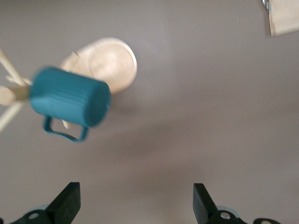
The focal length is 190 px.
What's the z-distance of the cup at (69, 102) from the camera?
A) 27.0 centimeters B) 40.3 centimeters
A) 27.0 centimeters
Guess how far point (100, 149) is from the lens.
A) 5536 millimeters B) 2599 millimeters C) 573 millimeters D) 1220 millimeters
C) 573 millimeters
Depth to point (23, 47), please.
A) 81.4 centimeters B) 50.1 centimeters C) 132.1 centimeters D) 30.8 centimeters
B) 50.1 centimeters
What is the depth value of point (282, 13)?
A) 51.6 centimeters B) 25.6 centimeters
A) 51.6 centimeters
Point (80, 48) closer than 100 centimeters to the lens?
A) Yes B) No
A) Yes
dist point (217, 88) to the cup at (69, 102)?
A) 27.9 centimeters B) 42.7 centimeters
B) 42.7 centimeters
